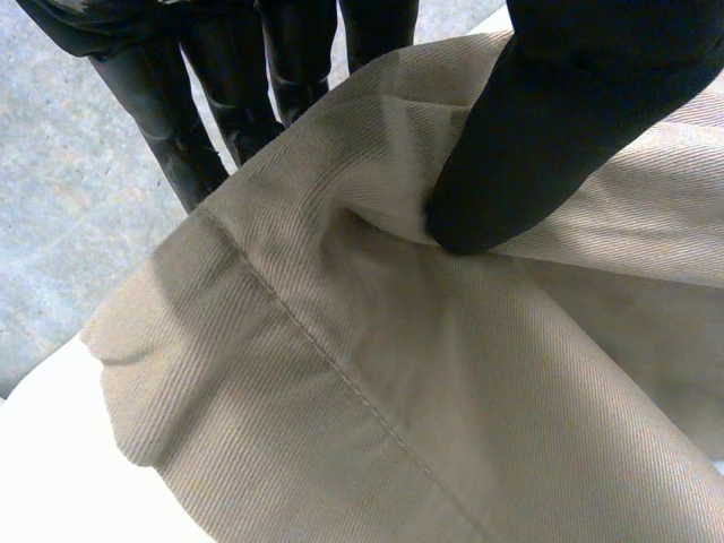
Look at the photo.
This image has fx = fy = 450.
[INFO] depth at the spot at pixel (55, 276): 0.615 metres
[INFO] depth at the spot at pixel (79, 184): 0.593 metres
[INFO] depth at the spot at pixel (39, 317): 0.622 metres
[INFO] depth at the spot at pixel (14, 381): 0.630 metres
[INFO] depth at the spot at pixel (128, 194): 0.625 metres
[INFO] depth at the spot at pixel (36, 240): 0.590 metres
